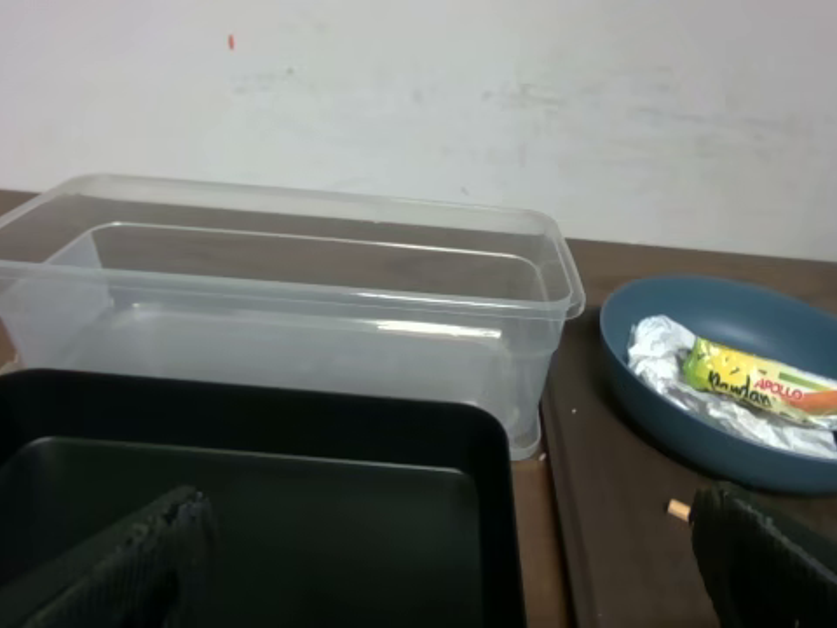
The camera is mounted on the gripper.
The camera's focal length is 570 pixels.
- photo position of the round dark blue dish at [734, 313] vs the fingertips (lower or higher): higher
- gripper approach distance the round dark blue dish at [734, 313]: 32.7 centimetres
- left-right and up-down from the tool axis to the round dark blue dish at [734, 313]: 22.2 centimetres right, 12.0 centimetres down
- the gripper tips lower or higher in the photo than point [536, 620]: higher
